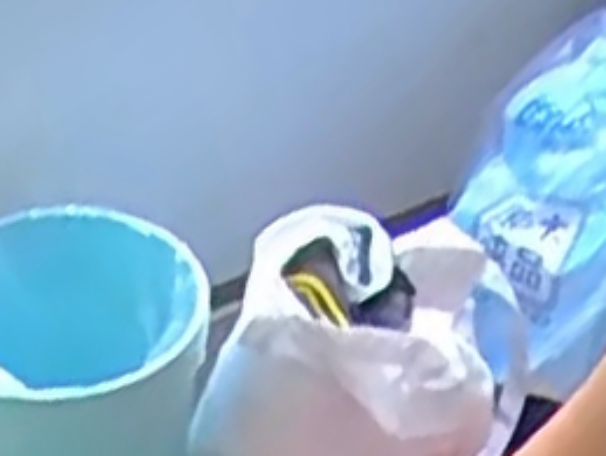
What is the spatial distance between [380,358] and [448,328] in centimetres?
11.2

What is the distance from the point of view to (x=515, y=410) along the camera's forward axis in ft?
4.215

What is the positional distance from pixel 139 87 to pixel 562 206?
41.7cm

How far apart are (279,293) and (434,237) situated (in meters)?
0.200

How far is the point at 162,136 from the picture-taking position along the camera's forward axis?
150.0 cm

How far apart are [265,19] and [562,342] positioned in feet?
1.377

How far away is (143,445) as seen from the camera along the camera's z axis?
50.61 inches

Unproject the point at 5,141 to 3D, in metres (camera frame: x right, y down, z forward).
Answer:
(-0.281, -0.082, 1.408)

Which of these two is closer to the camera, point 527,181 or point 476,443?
point 476,443

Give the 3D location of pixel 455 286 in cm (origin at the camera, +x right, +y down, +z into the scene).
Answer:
(12.6, 4.9, 124.2)

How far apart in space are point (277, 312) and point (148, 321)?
137 mm

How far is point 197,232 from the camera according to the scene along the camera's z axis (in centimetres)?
155.8

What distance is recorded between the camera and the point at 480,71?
5.080 feet

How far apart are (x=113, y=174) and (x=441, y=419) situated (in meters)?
0.488

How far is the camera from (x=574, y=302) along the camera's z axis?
1.278 m

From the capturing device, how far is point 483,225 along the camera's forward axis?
135.8 cm

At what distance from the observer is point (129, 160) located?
1486 millimetres

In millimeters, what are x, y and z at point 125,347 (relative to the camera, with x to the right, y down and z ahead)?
(-139, 93, 1162)

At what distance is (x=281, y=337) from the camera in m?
1.111
